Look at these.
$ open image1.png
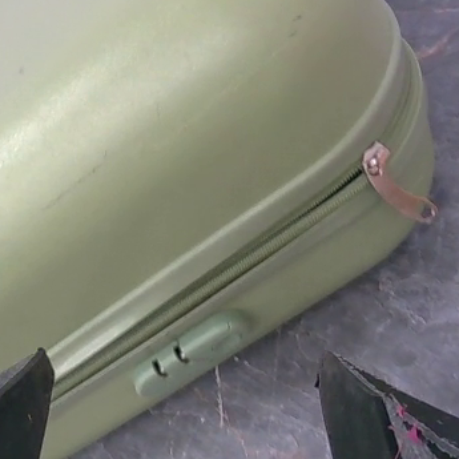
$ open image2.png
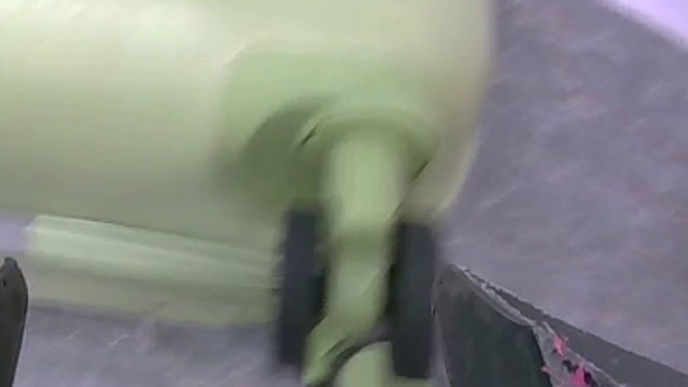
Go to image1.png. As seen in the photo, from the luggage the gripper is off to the right.
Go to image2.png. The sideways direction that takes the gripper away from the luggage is right.
